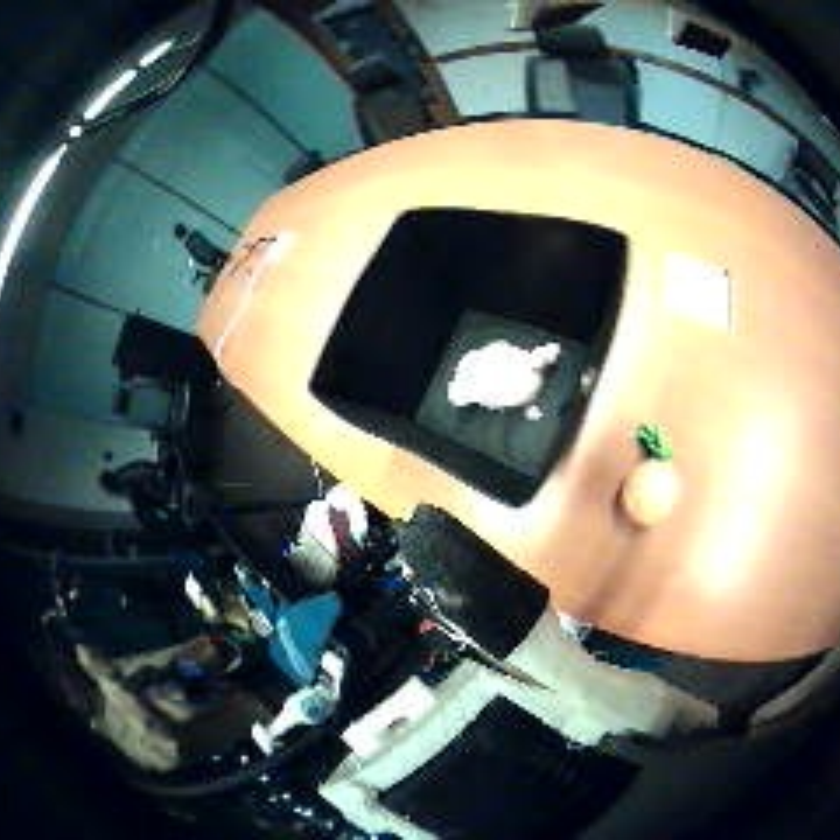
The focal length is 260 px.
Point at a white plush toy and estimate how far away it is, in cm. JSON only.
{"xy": [495, 376], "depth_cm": 42.1}
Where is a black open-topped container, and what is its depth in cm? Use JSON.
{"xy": [456, 281], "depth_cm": 44.8}
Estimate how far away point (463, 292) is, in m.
0.48
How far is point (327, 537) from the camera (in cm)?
107.1
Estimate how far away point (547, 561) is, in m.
0.41
